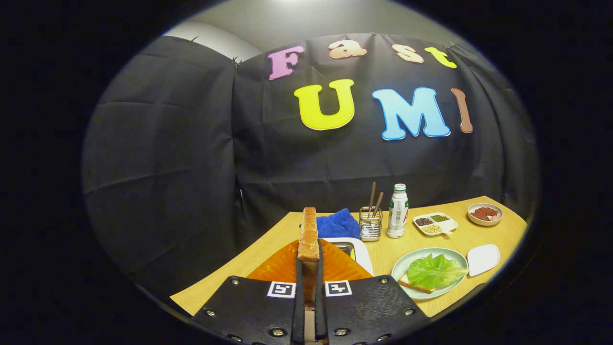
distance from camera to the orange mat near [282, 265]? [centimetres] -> About 9.3 cm
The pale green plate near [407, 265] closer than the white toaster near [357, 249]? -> No
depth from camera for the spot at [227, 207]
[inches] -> About 34.2 in
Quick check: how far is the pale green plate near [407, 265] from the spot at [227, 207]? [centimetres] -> About 96.9 cm
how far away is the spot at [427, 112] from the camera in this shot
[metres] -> About 0.535 m
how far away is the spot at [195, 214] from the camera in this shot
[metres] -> About 0.639 m
